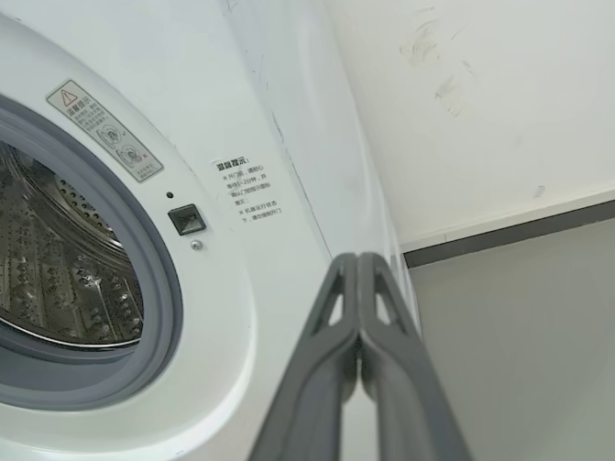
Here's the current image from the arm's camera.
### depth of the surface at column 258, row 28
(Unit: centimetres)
31.6 centimetres

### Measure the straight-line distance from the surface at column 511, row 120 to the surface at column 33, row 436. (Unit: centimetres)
90.8 centimetres

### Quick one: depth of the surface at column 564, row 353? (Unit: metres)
0.681 metres

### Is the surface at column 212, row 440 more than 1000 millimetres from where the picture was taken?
nope

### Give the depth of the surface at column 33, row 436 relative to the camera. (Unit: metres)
0.535 metres

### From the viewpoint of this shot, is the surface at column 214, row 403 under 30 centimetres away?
nope

